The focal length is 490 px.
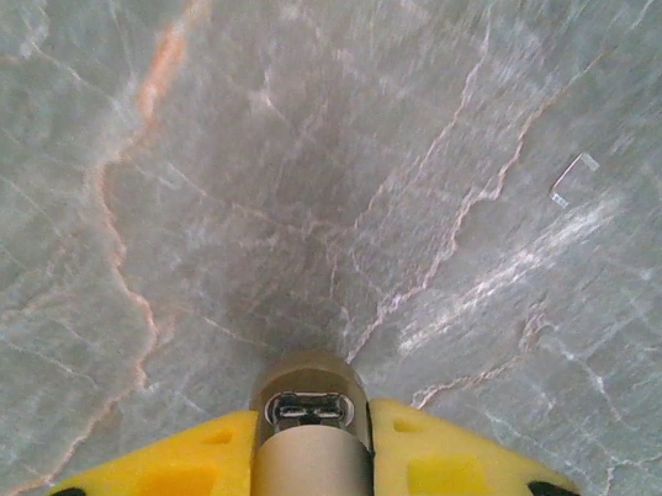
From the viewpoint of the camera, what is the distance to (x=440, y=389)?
0.440 feet

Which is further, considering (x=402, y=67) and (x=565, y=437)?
(x=565, y=437)

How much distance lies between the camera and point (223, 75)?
0.383ft

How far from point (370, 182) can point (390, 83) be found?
0.081 feet

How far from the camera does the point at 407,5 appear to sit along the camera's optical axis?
0.381 feet

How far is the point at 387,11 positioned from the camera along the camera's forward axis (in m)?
0.116

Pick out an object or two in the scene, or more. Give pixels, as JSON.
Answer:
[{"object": "thin bent wire", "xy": [566, 177]}]

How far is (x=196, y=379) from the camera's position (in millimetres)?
130

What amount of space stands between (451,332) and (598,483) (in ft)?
0.212

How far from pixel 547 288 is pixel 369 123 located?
0.064m

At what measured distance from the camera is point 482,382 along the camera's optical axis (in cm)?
13.4

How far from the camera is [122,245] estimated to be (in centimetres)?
12.3

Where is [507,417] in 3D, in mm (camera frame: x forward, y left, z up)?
(137, -49, -48)

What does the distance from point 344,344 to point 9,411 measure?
95 mm

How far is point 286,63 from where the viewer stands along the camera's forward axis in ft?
0.384

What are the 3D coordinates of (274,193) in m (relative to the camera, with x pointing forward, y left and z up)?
(0.122, 0.014, 0.014)

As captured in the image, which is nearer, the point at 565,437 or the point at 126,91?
the point at 126,91
